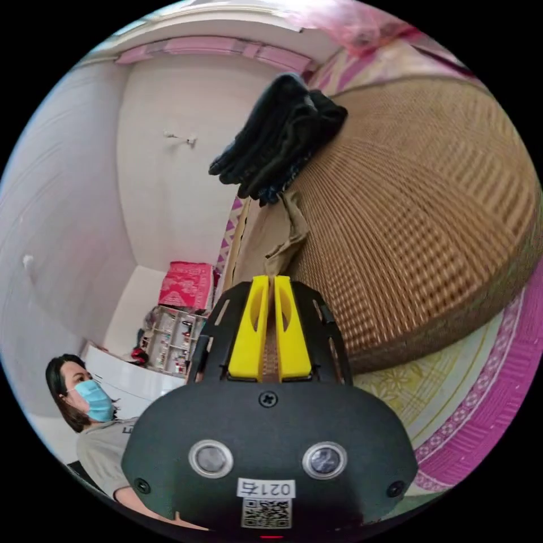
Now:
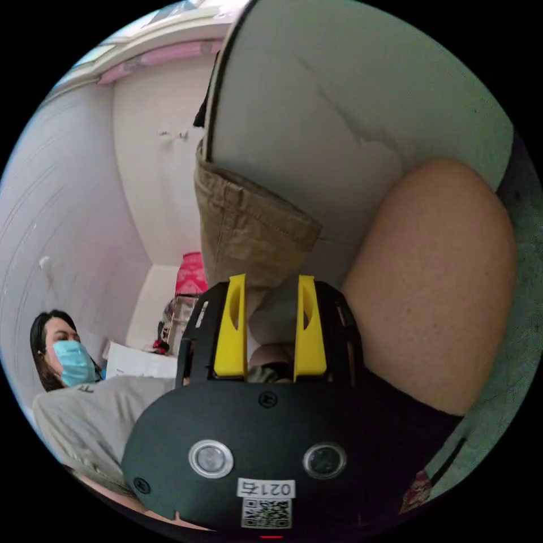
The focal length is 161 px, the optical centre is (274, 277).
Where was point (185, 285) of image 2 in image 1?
[169, 296]
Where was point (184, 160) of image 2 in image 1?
[186, 169]
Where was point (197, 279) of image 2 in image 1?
[182, 290]
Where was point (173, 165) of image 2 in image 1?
[174, 171]
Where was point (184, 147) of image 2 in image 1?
[189, 155]
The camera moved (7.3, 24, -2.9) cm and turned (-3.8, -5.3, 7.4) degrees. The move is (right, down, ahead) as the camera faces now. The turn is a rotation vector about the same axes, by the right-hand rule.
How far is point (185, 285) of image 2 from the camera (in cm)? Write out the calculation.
Match in image 1: (169, 296)
Lens distortion: too large to triangulate
Estimated depth ≈ 288.3 cm
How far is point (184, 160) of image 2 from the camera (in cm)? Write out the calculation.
Match in image 1: (186, 169)
Lens distortion: too large to triangulate
Estimated depth ≈ 168.0 cm
